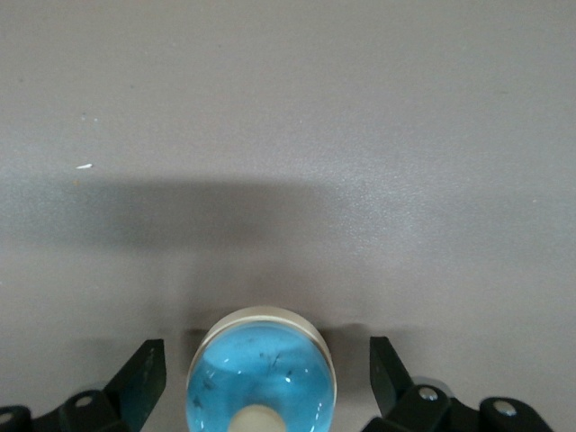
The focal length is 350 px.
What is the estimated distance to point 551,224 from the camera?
155mm

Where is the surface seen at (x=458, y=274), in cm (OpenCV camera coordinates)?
(7.6, 2.5, 15.5)

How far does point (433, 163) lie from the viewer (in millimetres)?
154

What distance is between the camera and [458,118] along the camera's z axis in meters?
0.154

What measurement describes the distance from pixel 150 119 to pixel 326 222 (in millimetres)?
89

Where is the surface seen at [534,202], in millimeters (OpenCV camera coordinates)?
(110, -7, 155)

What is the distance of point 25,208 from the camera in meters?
0.151

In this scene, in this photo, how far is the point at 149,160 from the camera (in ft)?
0.499

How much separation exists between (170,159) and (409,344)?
134 mm

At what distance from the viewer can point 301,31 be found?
0.152 m

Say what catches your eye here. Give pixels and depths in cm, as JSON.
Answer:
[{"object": "bell", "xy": [259, 374], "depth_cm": 12.2}]

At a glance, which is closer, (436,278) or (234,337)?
(234,337)

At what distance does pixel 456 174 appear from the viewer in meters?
0.154

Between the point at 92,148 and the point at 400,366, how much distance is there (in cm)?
15.3

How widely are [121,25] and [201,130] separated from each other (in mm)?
57

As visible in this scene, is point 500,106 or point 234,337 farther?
point 500,106

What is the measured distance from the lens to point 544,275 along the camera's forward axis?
0.156 metres
